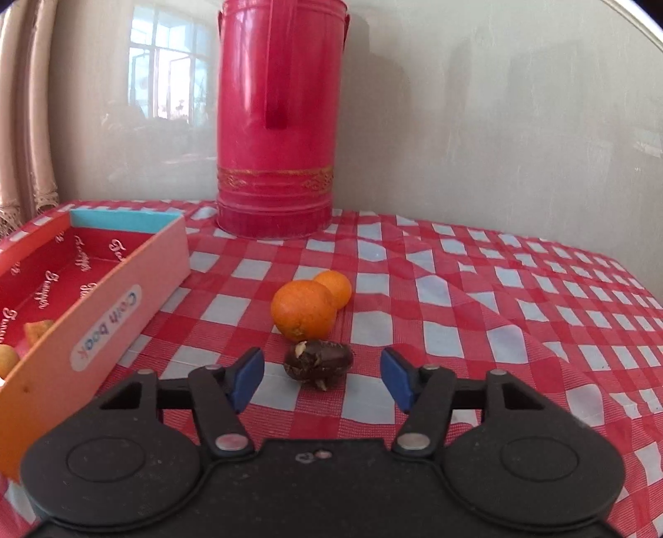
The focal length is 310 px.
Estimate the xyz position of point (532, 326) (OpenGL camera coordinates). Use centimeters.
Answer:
(18.7, -4.1, -23.0)

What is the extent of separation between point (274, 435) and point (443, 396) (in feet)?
0.334

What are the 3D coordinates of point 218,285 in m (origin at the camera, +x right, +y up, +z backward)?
(-0.092, -0.004, -0.259)

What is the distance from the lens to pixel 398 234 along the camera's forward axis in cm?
36.2

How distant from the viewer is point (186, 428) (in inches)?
5.45

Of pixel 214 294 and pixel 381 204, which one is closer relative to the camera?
pixel 214 294

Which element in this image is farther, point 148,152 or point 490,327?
point 148,152

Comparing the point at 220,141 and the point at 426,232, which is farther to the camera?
the point at 426,232

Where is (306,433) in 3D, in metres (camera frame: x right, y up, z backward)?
(-0.009, -0.079, -0.146)

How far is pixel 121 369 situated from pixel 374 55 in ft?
1.557

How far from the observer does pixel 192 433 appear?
0.136 meters

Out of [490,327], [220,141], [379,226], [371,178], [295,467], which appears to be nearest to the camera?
[295,467]

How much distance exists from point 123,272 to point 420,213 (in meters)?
0.421

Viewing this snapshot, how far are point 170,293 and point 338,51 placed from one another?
1.005ft

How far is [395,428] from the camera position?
5.91 inches

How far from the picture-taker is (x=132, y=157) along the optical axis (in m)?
0.461

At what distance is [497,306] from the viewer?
10.01 inches

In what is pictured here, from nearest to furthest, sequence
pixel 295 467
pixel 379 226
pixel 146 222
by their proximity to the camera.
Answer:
pixel 295 467, pixel 146 222, pixel 379 226

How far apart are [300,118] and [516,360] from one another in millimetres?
296

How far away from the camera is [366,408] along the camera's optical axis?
0.532ft

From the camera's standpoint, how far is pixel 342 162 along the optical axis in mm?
441

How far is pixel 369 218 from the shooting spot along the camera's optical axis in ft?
1.343

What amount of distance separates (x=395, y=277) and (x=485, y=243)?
0.623 feet
